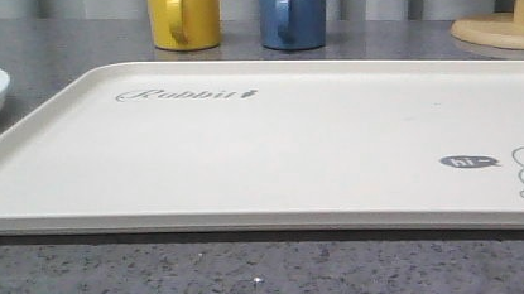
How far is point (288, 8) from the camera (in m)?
0.580
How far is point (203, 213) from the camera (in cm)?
26.4
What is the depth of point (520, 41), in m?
0.622
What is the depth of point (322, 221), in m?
0.267
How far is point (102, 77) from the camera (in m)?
0.489
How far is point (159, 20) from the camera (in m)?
0.601
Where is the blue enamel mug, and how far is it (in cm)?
(293, 5), 59.1 cm
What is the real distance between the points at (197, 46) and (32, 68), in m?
0.323
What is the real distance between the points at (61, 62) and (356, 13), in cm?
41.7
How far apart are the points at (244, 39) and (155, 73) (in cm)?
29.8
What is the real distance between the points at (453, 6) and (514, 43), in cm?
17.5
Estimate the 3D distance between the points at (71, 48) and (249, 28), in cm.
27.0
